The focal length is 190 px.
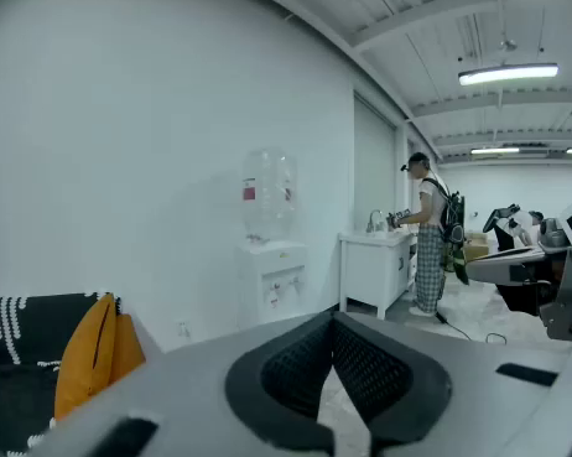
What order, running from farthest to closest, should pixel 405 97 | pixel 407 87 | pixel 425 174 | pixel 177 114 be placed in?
1. pixel 405 97
2. pixel 407 87
3. pixel 425 174
4. pixel 177 114

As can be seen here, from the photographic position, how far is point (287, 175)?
3.078ft

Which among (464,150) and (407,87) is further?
(464,150)

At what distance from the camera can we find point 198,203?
1.02 meters

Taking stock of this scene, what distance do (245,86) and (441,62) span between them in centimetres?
245.4

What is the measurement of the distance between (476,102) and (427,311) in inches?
130.34

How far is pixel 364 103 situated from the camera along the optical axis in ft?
7.03

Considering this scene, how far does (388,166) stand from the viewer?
261.6cm

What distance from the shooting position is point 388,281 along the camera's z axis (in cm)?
137.6

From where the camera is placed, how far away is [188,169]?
3.189 feet

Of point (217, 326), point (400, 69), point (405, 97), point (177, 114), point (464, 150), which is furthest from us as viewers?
point (464, 150)

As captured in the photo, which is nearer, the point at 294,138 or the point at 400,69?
the point at 294,138

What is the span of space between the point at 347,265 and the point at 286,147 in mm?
1158

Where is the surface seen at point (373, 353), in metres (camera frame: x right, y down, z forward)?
(0.035, 0.055, 0.066)

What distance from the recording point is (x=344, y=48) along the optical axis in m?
1.41

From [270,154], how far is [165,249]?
2.378ft

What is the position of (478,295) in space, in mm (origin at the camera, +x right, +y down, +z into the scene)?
(2305, 882, 1477)

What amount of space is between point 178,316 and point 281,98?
1.57 metres

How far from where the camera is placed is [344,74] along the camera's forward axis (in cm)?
163.0

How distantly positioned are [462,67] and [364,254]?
2797 mm

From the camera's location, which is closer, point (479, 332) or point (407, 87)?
point (479, 332)

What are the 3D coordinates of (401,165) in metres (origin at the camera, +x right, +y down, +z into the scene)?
(1.991, -1.129, 2.755)

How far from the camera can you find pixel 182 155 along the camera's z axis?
94.5 centimetres
